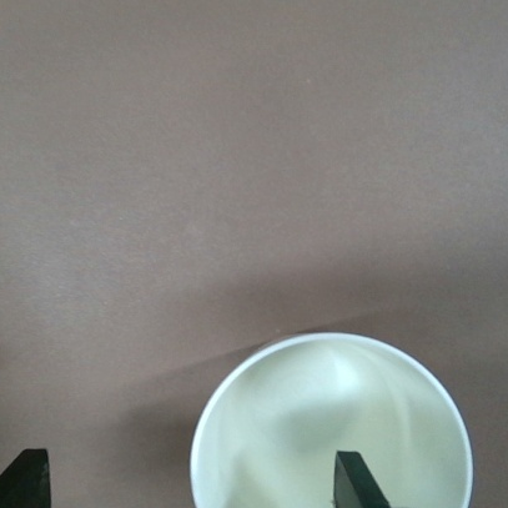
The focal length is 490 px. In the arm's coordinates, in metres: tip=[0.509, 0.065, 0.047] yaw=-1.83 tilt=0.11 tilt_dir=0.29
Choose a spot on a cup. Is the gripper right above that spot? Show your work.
Cup: pixel (311, 396)
Spot straight below the gripper: (206, 434)
Gap right in the image ≈ 0.046 m
Gap up in the image ≈ 0.017 m
Image right, in the arm's axes = (cos(yaw), sin(yaw)) = (cos(-1.83), sin(-1.83)) = (-0.256, -0.967)
Image up, in the arm's axes = (-sin(yaw), cos(yaw)) = (0.967, -0.256)
Move = gap right · image right + gap up · image up = 0.046 · (-0.256, -0.967) + 0.017 · (0.967, -0.256) = (0.005, -0.049) m
Target = tip + move = (0.509, 0.065) + (0.005, -0.049) = (0.514, 0.016) m
Length of the move = √(0.005² + (-0.049)²) = 0.049 m
Lined up (within 0.02 m)? 0.049 ≥ 0.02, so no
